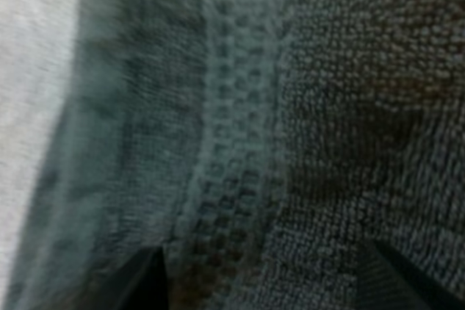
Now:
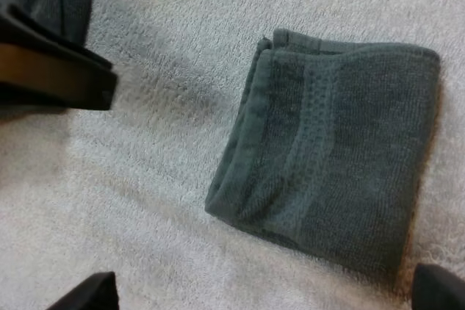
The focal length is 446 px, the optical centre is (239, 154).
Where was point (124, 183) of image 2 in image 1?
out of view
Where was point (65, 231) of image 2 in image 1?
out of view
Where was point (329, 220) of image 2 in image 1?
out of view
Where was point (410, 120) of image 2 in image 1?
out of view
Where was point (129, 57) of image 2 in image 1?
out of view
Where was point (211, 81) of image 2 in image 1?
out of view
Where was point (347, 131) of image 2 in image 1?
[320, 165]
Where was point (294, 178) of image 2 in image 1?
[198, 268]
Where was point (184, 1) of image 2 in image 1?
out of view
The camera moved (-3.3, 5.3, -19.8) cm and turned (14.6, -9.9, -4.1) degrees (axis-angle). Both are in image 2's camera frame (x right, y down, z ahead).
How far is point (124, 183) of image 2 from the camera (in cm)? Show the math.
Same point in image 1: out of view, so can't triangulate
Depth ≈ 40.4 cm
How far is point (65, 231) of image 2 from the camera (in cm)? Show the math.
Same point in image 1: out of view, so can't triangulate
Depth ≈ 42.6 cm
